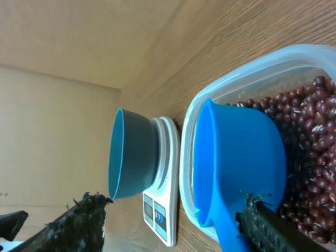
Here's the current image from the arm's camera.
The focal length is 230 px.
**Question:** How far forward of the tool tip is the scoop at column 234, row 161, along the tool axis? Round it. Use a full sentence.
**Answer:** Looking down the gripper's axis, the fingertips are behind the scoop at column 234, row 161 by 3 centimetres.

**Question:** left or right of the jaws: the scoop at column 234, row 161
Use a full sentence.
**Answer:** Aligning the TCP with the scoop at column 234, row 161 requires a shift to the right.

